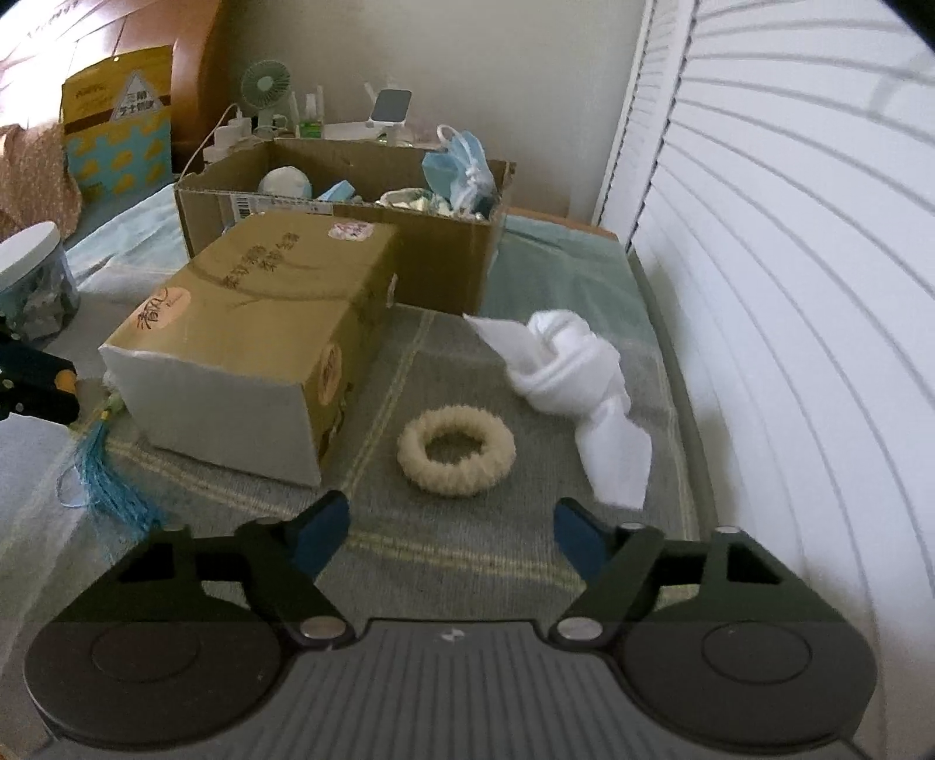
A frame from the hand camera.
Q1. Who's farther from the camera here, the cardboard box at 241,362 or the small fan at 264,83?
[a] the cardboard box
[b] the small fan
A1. [b]

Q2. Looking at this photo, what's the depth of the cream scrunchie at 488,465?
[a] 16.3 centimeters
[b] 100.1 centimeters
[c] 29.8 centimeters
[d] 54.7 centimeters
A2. [a]

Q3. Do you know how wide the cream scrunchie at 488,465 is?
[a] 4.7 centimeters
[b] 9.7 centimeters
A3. [a]

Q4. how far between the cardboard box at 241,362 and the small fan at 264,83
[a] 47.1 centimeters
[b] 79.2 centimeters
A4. [b]

